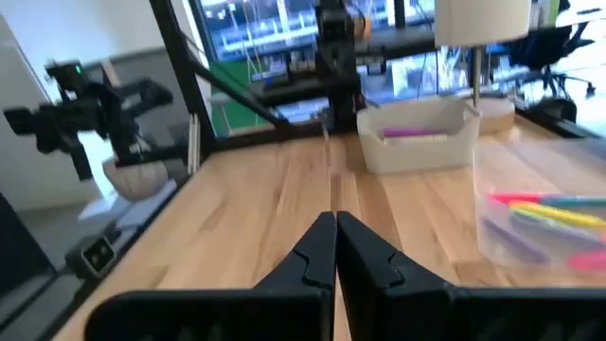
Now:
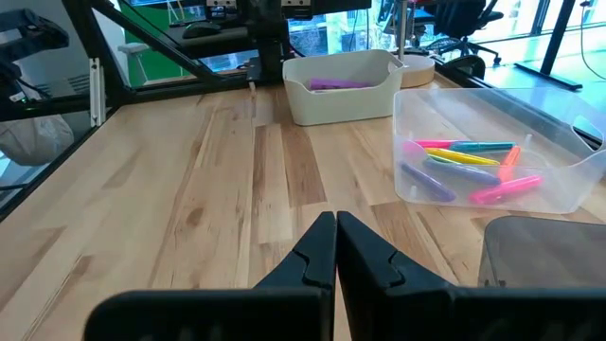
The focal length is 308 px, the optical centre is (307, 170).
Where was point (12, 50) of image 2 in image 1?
[135, 111]
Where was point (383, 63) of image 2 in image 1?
[458, 113]
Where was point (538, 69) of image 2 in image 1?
out of view
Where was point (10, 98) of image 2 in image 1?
[130, 149]
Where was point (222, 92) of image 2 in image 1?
[299, 141]
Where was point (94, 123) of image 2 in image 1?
[190, 171]
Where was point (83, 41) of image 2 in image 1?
[186, 100]
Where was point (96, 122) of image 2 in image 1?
[192, 170]
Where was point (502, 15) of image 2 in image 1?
[592, 41]
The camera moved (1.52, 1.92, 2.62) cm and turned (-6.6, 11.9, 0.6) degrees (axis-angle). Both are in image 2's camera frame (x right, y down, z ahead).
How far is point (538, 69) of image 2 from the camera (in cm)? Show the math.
In image 1: out of view, so can't triangulate
Depth ≈ 305.2 cm
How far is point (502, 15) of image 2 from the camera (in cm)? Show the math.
In image 1: (592, 41)
Lens distortion: small
Corrected for the turn = (592, 41) rotated by (6.6, -11.9, -0.6) degrees = (501, 18)
Disparity in y = 18 - 15 = 3 px, too small to triangulate
Depth ≈ 330.4 cm
